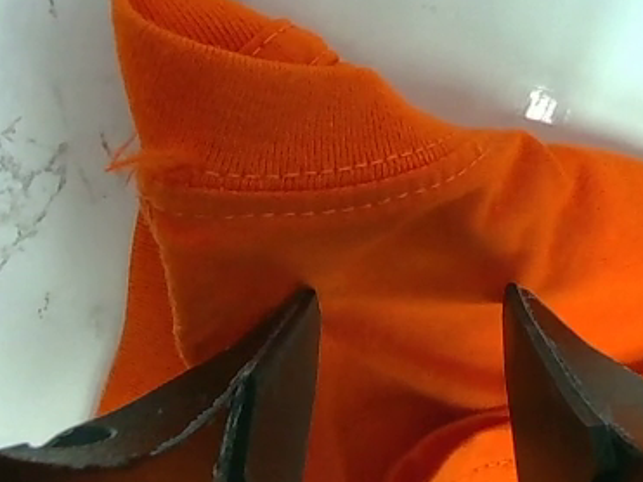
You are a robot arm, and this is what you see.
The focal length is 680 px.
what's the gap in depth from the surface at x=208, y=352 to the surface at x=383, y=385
2.8 centimetres
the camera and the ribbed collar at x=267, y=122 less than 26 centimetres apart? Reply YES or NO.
YES
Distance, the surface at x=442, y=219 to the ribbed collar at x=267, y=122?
4.1 centimetres
